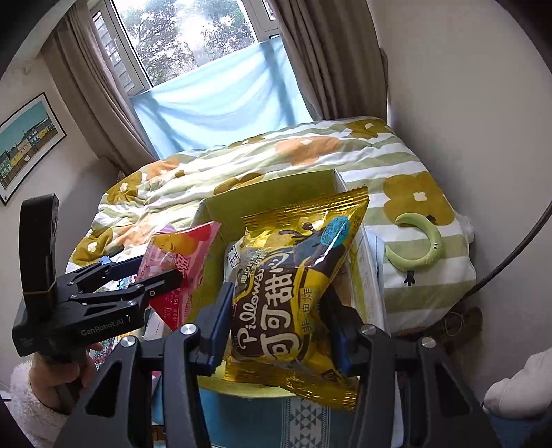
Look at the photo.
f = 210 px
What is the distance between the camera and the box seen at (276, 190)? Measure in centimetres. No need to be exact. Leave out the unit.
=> 35
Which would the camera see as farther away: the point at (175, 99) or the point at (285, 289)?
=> point at (175, 99)
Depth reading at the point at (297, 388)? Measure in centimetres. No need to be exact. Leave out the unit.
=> 9
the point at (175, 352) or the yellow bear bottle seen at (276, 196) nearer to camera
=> Not in view
